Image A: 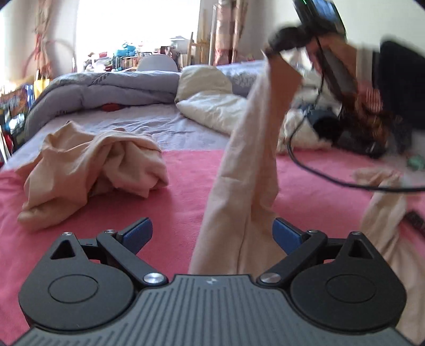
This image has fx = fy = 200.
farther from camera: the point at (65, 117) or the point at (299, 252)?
The point at (65, 117).
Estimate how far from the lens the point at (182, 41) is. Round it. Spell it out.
One hundred ninety-eight centimetres.
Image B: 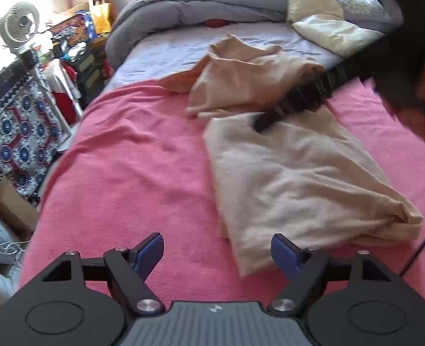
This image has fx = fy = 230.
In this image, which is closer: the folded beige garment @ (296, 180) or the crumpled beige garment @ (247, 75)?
The folded beige garment.
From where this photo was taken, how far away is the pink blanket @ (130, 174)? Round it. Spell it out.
Twenty-eight centimetres.
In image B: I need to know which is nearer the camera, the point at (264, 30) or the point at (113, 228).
The point at (113, 228).
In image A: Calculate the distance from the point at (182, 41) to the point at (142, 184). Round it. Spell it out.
Two hundred thirty-eight centimetres.
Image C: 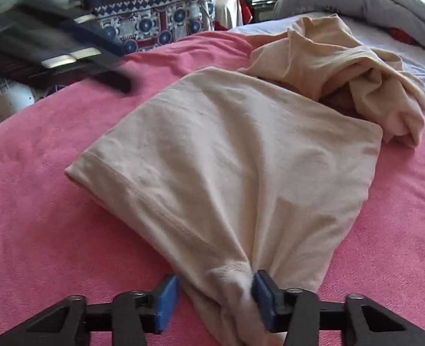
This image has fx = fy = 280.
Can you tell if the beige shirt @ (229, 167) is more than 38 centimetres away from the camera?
No.
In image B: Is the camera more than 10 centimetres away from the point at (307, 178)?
Yes.
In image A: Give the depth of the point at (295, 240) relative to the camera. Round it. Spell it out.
Ten centimetres.
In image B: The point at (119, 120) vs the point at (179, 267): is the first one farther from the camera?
Yes.
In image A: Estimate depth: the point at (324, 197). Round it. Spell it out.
Thirty-one centimetres.
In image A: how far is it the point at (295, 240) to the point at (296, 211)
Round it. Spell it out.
Nineteen centimetres.
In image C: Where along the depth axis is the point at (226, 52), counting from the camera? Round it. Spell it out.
Forty-five centimetres.
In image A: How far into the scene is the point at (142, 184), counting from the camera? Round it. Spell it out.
Twenty-three centimetres.
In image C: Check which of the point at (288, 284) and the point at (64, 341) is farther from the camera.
The point at (288, 284).
